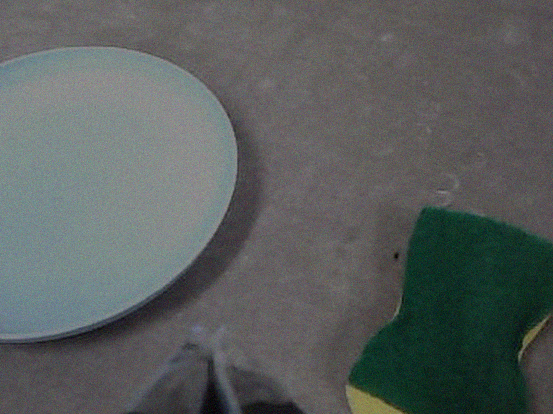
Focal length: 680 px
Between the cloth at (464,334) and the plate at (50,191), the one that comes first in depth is the cloth.
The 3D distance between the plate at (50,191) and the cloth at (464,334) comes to 22.7 centimetres.
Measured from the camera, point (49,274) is 33.6 centimetres away.
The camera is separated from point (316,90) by 42.3 centimetres.
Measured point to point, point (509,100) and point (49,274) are 27.5 centimetres apart.
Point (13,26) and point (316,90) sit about 22.5 centimetres from each other.
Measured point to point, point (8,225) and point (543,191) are 28.1 centimetres apart.
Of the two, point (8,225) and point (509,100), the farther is point (509,100).
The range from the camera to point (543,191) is 36.7 centimetres.
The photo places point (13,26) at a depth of 47.4 centimetres.
